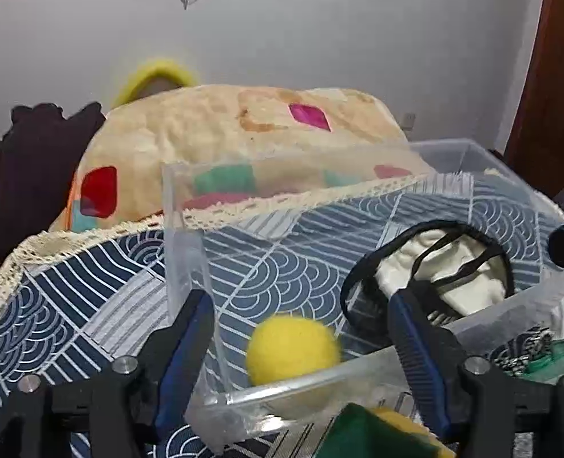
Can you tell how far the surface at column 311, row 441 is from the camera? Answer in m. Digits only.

0.164

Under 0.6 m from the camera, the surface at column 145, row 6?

no

